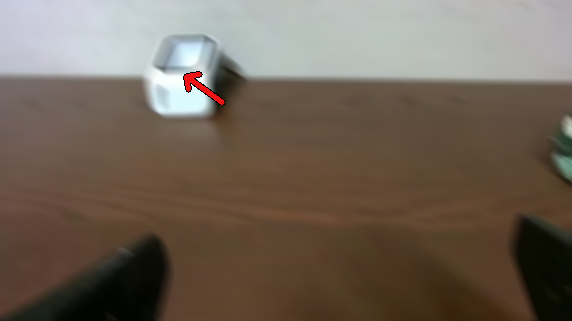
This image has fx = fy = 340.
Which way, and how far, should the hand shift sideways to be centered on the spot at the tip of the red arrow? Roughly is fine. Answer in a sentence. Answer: For the fingers to line up with the spot at the tip of the red arrow, the hand should shift 201 mm left.
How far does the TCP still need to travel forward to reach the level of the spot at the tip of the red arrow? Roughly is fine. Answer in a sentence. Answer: The fingertips would draw even with the spot at the tip of the red arrow after a forward move of 386 mm.
